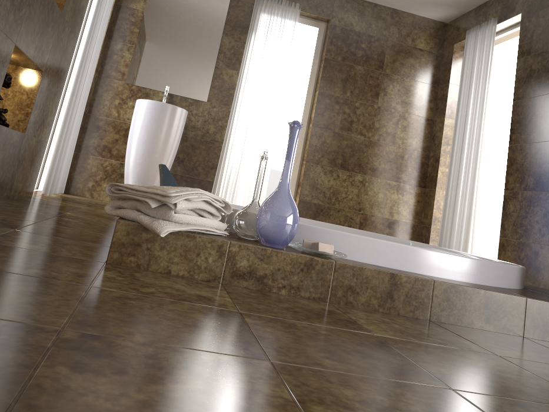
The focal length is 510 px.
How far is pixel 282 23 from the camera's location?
4.79m

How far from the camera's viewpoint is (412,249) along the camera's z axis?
6.01 feet

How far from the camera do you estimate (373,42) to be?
504cm

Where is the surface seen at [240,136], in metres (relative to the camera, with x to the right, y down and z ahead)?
(-0.31, -0.64, 4.73)

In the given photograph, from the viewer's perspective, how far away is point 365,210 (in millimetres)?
5080

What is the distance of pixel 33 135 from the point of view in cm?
290

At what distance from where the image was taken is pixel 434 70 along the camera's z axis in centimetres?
520

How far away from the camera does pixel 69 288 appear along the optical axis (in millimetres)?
1103

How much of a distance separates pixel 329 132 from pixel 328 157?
0.25 m

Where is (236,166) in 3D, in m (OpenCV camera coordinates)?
(-0.35, -0.36, 4.74)

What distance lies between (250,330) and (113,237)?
59 cm

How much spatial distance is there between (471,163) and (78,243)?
362cm

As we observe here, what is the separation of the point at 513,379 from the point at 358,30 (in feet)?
14.4

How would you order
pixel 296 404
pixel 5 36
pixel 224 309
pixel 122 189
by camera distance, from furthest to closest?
pixel 5 36, pixel 122 189, pixel 224 309, pixel 296 404

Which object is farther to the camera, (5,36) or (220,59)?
(220,59)

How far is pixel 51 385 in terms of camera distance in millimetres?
634

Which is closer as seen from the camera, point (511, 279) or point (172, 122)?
point (511, 279)

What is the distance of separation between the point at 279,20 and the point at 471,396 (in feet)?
14.3

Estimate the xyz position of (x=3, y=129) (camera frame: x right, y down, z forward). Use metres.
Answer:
(-1.27, -0.35, 2.34)

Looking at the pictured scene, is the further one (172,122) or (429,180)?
(429,180)

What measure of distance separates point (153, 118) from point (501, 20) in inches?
124

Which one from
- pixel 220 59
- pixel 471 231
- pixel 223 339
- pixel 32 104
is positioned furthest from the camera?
pixel 220 59

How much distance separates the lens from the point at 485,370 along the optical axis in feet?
3.91
